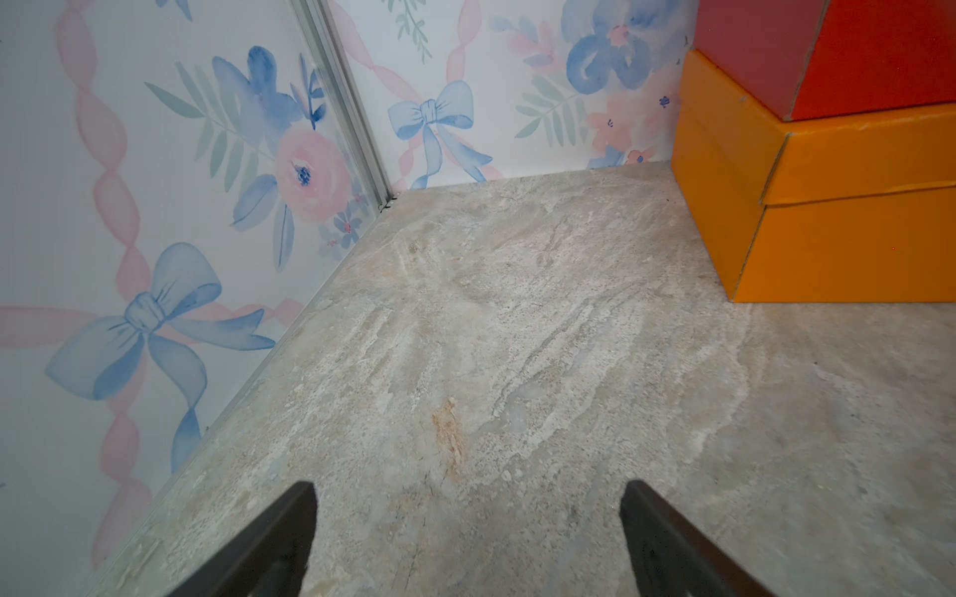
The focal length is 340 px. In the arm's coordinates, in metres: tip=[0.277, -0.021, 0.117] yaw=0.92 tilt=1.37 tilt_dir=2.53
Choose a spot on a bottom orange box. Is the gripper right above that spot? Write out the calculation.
Bottom orange box: at (853, 232)
Spot straight below the gripper: below the image
Error right in the image ≈ 0.228 m
Error up in the image ≈ 0.140 m
Image right, in the arm's axes = (cos(yaw), sin(yaw)) = (cos(0.92), sin(0.92)) = (0.606, 0.796)
Image up, in the arm's axes = (-sin(yaw), cos(yaw)) = (-0.796, 0.606)
Move = error right × image right + error up × image up = 0.228 × (0.606, 0.796) + 0.140 × (-0.796, 0.606) = (0.027, 0.266) m
Goal = tip + move = (0.277, -0.021) + (0.027, 0.266) = (0.304, 0.245) m
Distance to move = √(0.027² + 0.266²) = 0.267 m
Lined up (within 0.02 m)? 0.267 ≥ 0.02, so no
